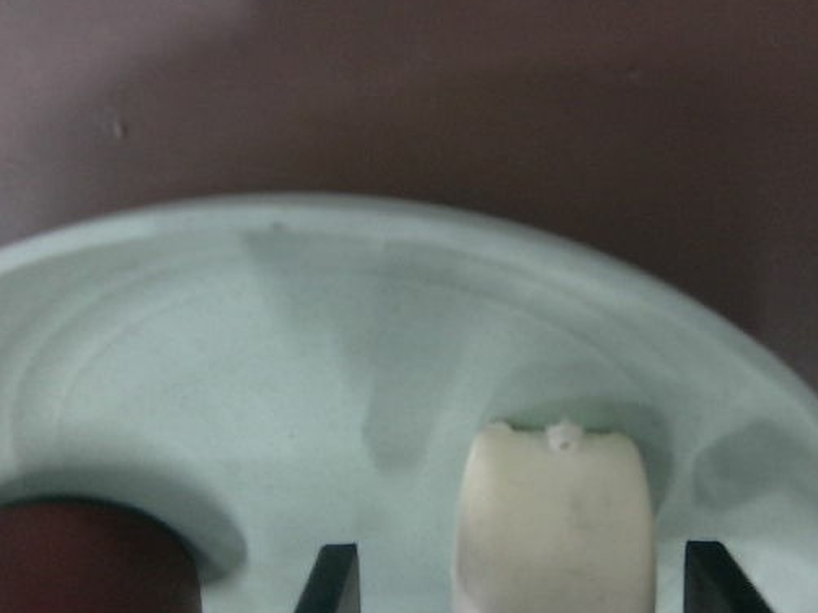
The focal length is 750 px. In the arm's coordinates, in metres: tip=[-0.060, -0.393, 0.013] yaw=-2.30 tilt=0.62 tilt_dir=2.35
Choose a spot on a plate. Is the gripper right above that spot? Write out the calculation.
Plate: at (269, 370)
Going straight down, the gripper lands at: (517, 516)
Offset right in the image ~ -0.048 m
Offset up in the image ~ 0.047 m
Image right, in the arm's axes = (cos(yaw), sin(yaw)) = (cos(-2.30), sin(-2.30)) = (-0.666, -0.746)
Image up, in the arm's axes = (-sin(yaw), cos(yaw)) = (0.746, -0.666)
Move = offset right * image right + offset up * image up = -0.048 * (-0.666, -0.746) + 0.047 * (0.746, -0.666) = (0.067, 0.005) m
Target = tip + move = (-0.060, -0.393) + (0.067, 0.005) = (0.007, -0.388) m
Length of the move = sqrt(0.067**2 + 0.005**2) = 0.067 m
Lined up (within 0.02 m)? 0.067 >= 0.02, so no
